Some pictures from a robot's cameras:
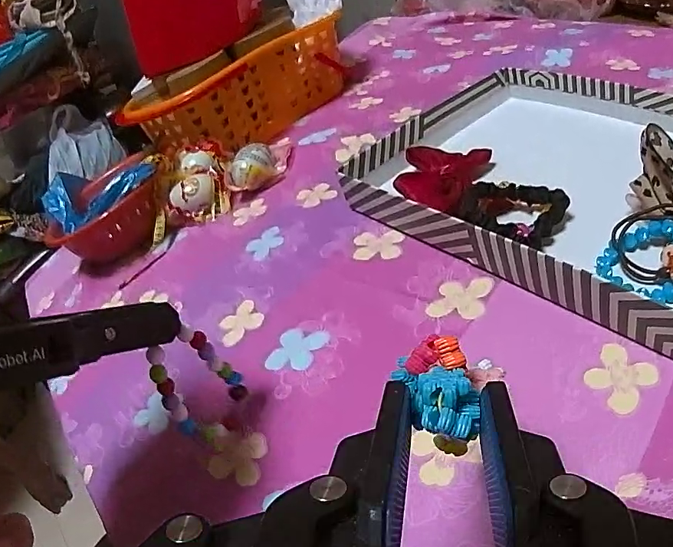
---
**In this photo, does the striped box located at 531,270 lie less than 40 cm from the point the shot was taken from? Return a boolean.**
True

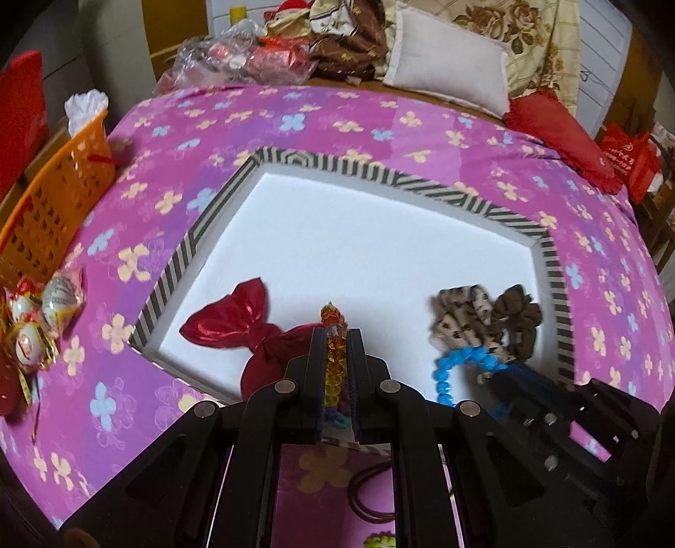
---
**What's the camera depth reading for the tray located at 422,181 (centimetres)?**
Roughly 22.9 cm.

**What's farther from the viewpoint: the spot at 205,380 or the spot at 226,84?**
The spot at 226,84.

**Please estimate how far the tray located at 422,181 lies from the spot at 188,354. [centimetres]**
Roughly 25.3 cm.

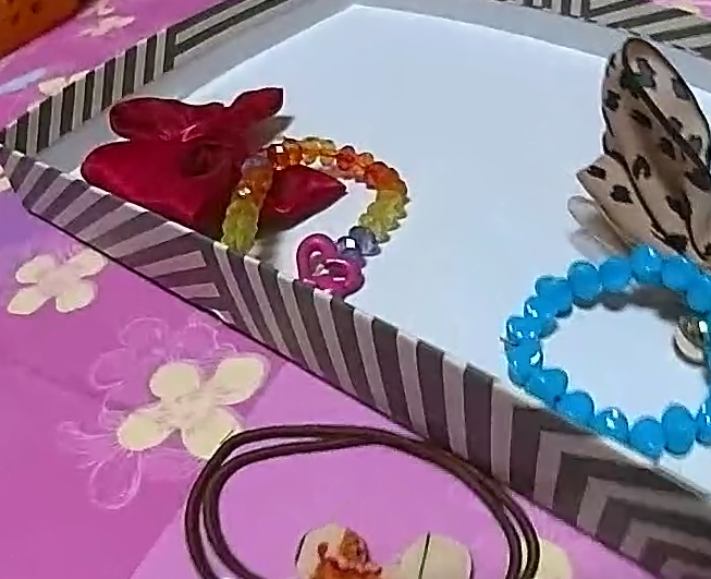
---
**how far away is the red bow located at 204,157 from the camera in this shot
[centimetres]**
Roughly 22.1 cm.

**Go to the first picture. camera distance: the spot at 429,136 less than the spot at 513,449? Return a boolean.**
False

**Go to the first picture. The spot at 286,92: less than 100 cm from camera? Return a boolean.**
True

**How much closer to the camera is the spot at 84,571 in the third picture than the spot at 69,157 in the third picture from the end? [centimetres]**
92.7 cm.

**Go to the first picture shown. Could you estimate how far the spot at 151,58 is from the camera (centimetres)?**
Roughly 51.8 cm.

